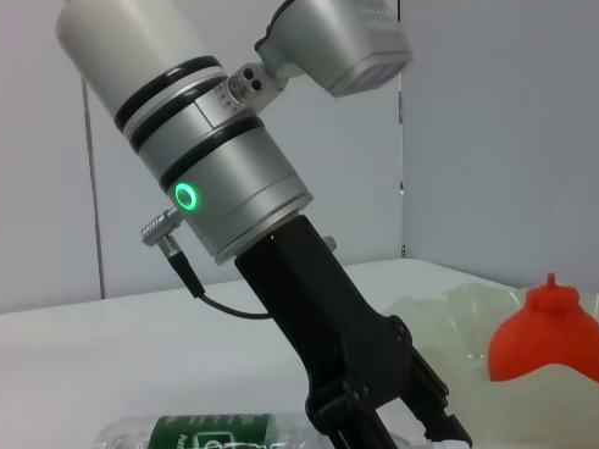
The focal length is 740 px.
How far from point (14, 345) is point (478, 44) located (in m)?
0.589

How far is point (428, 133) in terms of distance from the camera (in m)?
0.955

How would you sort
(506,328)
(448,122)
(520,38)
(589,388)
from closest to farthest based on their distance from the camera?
(589,388), (506,328), (520,38), (448,122)

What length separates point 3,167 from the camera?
805 millimetres

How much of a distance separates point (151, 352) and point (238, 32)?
0.420 metres

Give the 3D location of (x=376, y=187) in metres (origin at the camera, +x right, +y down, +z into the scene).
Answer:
(0.105, -0.051, 1.001)

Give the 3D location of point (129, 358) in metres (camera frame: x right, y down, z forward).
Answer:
(-0.144, 0.114, 0.641)

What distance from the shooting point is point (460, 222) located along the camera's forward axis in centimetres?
91.7

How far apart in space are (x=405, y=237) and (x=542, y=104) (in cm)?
31.0

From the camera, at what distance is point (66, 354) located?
66.0 cm

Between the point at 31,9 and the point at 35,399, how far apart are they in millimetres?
436

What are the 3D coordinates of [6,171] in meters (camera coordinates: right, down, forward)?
(-0.308, -0.056, 0.808)

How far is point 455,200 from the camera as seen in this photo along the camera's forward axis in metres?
0.920

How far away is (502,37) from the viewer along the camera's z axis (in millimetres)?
821

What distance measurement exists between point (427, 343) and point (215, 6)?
51.5 cm

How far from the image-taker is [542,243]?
796 mm

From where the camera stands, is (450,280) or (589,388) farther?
(450,280)

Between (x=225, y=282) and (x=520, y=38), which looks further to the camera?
(x=225, y=282)

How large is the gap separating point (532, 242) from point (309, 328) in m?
0.561

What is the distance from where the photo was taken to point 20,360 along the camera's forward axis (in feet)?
2.131

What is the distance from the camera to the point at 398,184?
1.015 meters

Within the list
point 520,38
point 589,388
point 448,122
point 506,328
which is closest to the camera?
point 589,388
